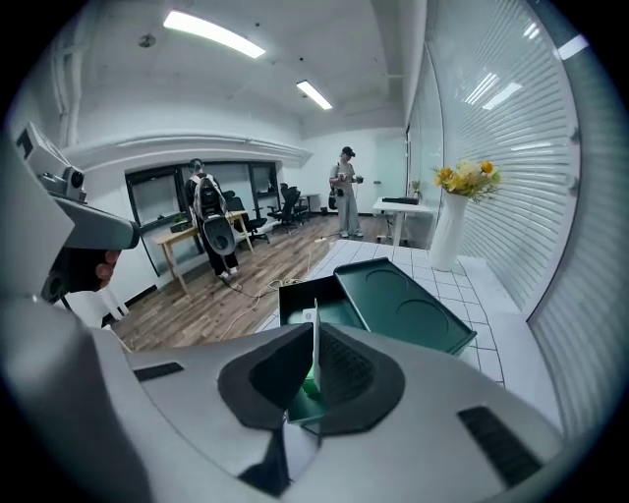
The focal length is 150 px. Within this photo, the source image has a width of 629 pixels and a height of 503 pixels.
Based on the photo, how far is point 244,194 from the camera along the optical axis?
325.5 centimetres

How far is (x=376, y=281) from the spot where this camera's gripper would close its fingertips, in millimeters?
216

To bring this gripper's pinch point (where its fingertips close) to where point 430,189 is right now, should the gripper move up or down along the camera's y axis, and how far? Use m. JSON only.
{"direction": "up", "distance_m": 0.692}

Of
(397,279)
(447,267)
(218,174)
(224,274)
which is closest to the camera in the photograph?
(397,279)

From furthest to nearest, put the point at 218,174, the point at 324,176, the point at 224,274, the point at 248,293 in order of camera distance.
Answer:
1. the point at 324,176
2. the point at 218,174
3. the point at 224,274
4. the point at 248,293

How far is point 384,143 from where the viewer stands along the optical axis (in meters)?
3.19

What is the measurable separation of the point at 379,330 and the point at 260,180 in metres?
4.31

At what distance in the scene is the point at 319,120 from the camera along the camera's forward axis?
11.688 ft

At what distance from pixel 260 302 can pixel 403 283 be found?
144.9 cm

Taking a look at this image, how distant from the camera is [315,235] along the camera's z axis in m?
3.08

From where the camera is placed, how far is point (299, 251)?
2410mm

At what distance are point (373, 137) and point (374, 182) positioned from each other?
124.1cm

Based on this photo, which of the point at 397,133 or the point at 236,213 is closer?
the point at 236,213

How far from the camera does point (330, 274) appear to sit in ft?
1.42

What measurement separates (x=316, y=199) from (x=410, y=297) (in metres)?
4.66

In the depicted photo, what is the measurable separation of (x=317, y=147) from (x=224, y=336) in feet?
15.94

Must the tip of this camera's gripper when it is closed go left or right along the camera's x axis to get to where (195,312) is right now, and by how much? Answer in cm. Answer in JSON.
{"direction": "left", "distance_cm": 129.3}

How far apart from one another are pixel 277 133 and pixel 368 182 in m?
2.73

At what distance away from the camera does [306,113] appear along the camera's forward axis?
3.56 metres

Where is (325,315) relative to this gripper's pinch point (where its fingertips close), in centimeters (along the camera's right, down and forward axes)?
(2.7, 8.4, 19.3)

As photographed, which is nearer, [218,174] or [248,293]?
[248,293]

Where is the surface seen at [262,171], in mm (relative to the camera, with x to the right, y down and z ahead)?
(-1445, -2167, 3624)

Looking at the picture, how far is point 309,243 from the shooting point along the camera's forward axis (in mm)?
2714

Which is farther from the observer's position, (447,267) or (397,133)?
(397,133)

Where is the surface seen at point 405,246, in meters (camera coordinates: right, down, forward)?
(1.486, -0.087, 2.269)

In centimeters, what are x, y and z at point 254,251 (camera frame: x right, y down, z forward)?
(-114.6, -0.6, 262.1)

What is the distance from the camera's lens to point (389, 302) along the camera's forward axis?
0.749ft
